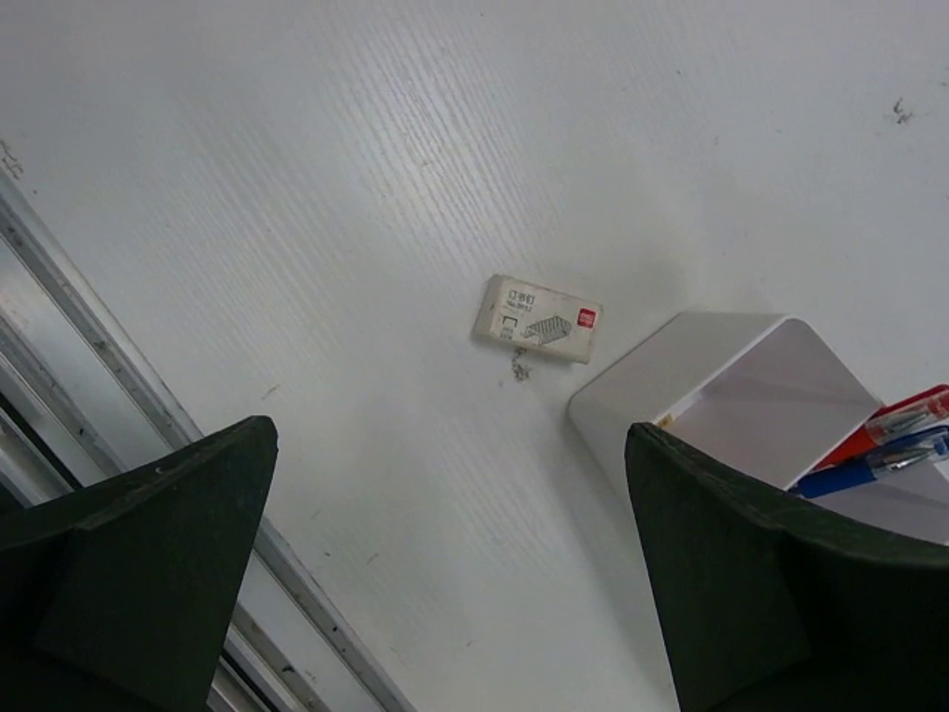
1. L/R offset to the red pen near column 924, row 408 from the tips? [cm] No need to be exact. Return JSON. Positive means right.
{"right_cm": 18}
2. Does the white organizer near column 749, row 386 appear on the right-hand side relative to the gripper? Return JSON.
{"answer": true}
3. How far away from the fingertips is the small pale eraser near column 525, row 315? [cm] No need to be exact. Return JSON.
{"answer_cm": 13}
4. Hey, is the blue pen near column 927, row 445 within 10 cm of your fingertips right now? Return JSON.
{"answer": false}
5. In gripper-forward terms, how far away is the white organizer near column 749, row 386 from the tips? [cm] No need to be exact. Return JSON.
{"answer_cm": 10}
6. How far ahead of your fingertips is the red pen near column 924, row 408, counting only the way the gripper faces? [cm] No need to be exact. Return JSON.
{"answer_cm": 4}
